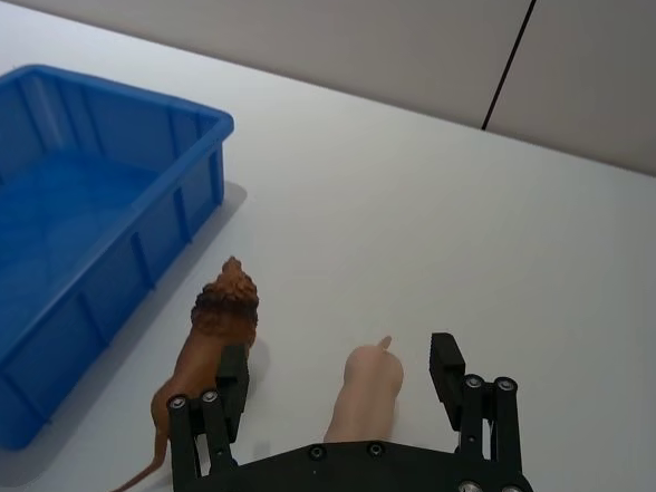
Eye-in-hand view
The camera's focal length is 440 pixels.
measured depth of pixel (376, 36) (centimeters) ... 46.4
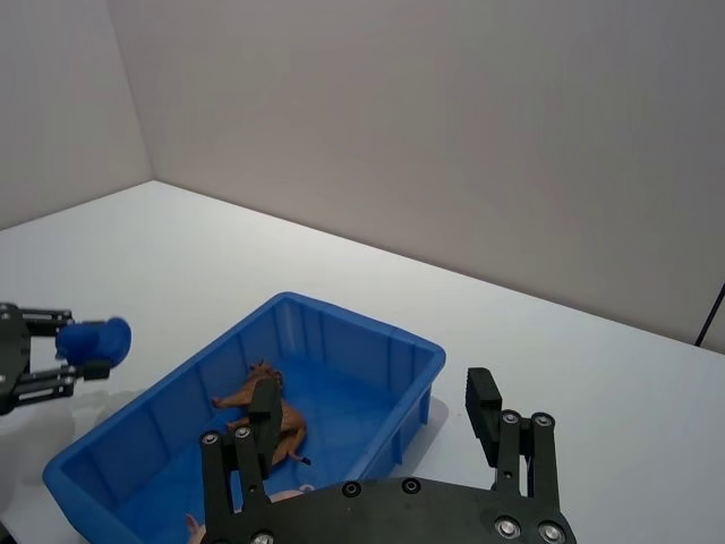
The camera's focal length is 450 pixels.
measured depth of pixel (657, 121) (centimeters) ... 39.7
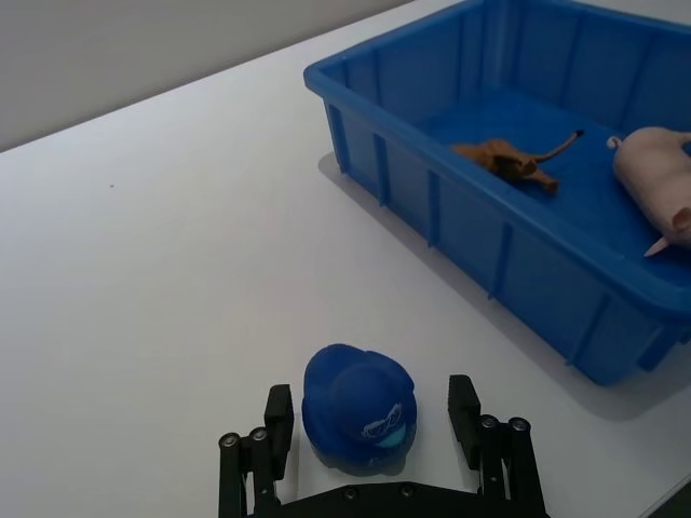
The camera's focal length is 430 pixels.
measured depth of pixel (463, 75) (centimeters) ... 31.7
